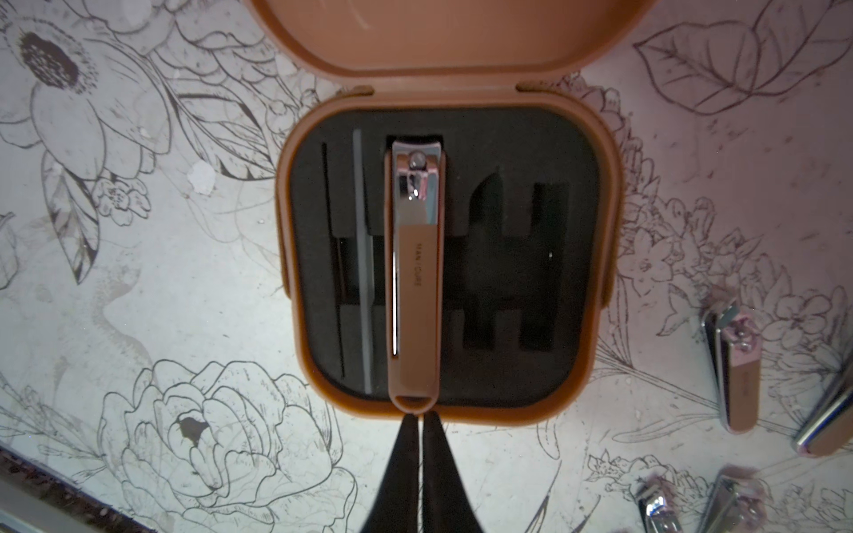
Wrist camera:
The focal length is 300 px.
Estimate the sideways and vertical offset of the open tan case near <610, 276> from the gripper's line of sight. No need to be exact. Right 0.06 m; up 0.04 m.
Going 0.058 m along the direction the fingers point: short of the open tan case near <610, 276> still? Write 1 for yes and 0 for no. 0
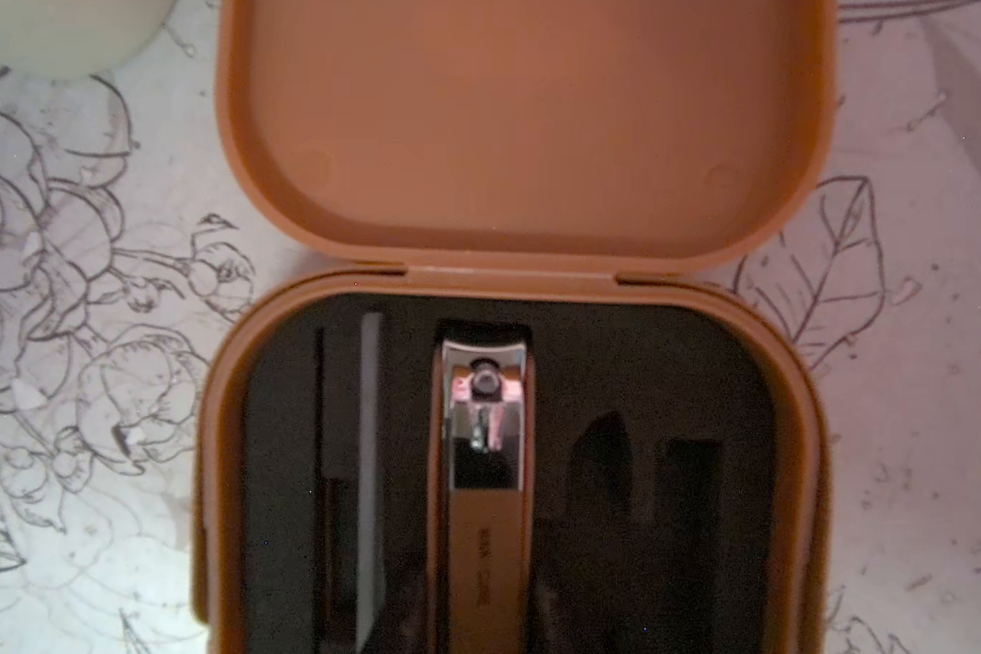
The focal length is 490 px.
Estimate the sideways and vertical offset of the metal clipper near <483, 488> from the gripper's line of sight. No need to be exact. Left 0.00 m; up 0.03 m.
